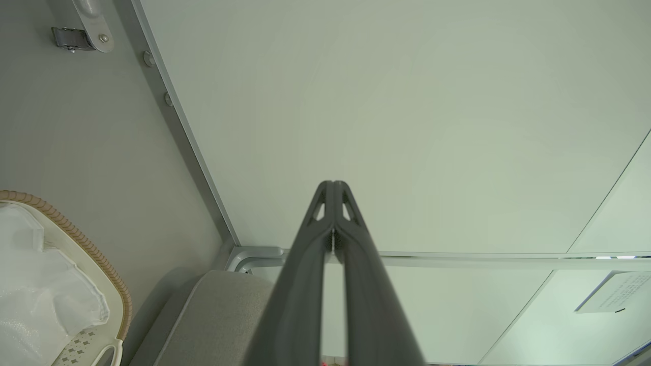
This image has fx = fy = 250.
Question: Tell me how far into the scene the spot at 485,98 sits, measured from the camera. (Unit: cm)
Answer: The spot at 485,98 sits about 51.1 cm away.

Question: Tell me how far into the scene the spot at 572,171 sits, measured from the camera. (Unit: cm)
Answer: The spot at 572,171 sits about 57.7 cm away.

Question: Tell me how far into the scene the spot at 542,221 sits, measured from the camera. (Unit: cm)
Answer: The spot at 542,221 sits about 67.5 cm away.

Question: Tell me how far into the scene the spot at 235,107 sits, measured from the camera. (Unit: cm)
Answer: The spot at 235,107 sits about 58.4 cm away.

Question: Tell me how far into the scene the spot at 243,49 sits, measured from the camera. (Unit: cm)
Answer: The spot at 243,49 sits about 50.9 cm away.

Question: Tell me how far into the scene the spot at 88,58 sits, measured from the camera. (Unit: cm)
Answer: The spot at 88,58 sits about 44.9 cm away.

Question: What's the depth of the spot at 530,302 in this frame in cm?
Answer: Looks like 86.1 cm.

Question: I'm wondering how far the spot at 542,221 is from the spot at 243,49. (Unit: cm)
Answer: 88.4 cm

